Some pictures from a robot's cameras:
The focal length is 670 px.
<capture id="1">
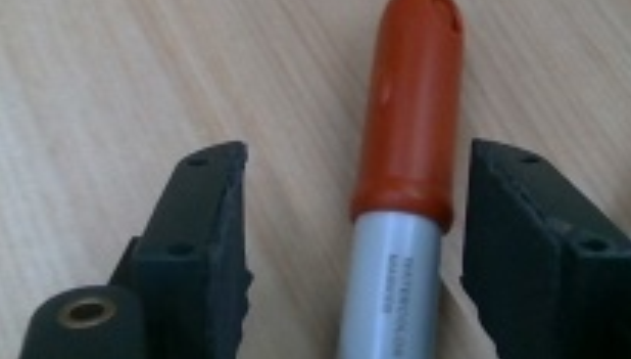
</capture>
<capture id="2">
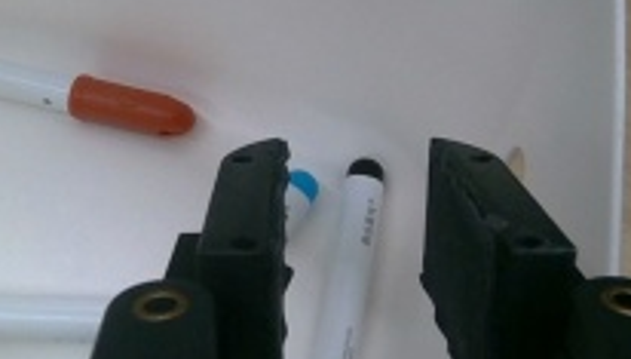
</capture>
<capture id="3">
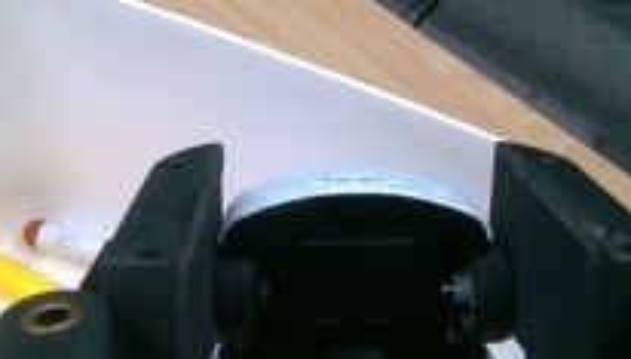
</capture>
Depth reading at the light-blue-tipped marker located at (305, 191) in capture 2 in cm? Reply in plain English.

The light-blue-tipped marker located at (305, 191) in capture 2 has a depth from the camera of 25.4 cm.

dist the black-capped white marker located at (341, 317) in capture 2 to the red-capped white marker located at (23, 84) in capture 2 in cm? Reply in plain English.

Measured in 3D, the distance from the black-capped white marker located at (341, 317) in capture 2 to the red-capped white marker located at (23, 84) in capture 2 is 14.9 cm.

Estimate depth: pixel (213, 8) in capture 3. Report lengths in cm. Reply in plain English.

The range from the camera to pixel (213, 8) in capture 3 is 46.8 cm.

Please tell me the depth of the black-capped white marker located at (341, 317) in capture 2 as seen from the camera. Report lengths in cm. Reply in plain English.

The depth of the black-capped white marker located at (341, 317) in capture 2 is 24.0 cm.

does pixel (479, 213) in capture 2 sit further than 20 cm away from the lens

No.

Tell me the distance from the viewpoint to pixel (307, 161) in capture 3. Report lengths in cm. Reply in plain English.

The image puts pixel (307, 161) in capture 3 at a depth of 25.5 cm.

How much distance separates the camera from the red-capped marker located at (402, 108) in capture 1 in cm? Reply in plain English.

The red-capped marker located at (402, 108) in capture 1 has a depth from the camera of 10.9 cm.

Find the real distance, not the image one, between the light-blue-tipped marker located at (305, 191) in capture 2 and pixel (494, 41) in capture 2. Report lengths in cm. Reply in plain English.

The real-world distance between the light-blue-tipped marker located at (305, 191) in capture 2 and pixel (494, 41) in capture 2 is approximately 10.0 cm.

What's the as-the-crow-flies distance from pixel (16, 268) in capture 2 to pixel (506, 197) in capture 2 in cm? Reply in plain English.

Pixel (16, 268) in capture 2 and pixel (506, 197) in capture 2 sit about 20.3 cm from each other.

